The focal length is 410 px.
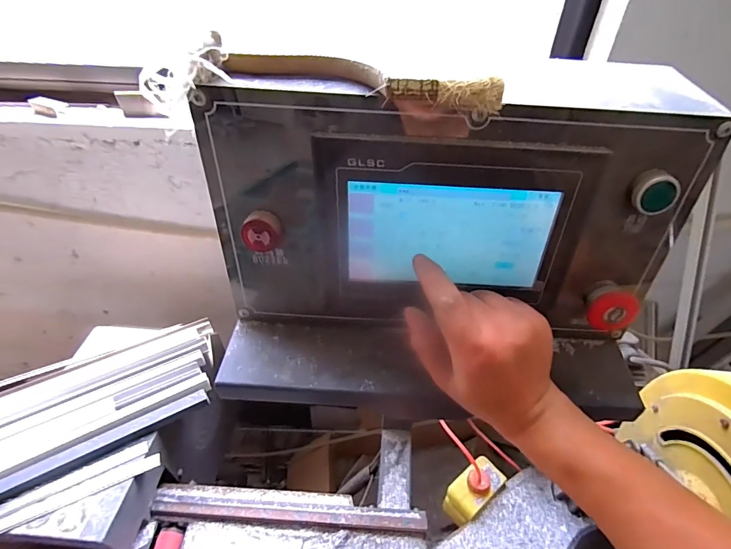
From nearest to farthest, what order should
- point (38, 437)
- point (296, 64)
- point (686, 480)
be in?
1. point (296, 64)
2. point (686, 480)
3. point (38, 437)

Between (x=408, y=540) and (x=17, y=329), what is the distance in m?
1.24

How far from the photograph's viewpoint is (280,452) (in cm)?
151.5

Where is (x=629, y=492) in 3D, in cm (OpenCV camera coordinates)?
(17.3, 14.2, 25.5)

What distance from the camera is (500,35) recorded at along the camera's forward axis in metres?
0.71

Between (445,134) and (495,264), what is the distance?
11.4 centimetres

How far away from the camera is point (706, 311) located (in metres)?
0.88

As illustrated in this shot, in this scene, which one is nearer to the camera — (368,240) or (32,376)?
(368,240)

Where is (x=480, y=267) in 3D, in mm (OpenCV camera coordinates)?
(95, -6, 331)

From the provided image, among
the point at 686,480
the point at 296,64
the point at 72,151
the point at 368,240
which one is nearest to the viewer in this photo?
the point at 296,64

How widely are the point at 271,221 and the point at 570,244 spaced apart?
9.01 inches

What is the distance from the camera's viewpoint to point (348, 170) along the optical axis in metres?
0.29

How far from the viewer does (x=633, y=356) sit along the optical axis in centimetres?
63.5

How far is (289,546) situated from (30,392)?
539 mm

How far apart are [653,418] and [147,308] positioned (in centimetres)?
113.2

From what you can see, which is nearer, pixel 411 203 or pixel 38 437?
pixel 411 203

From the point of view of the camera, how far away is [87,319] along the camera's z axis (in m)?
1.17

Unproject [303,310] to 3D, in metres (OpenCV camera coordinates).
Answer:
(-0.055, 0.033, 0.375)

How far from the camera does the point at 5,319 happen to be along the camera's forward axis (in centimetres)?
120.1

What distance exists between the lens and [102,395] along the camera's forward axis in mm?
740

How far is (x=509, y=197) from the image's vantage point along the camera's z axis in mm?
293

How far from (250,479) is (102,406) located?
0.77 m
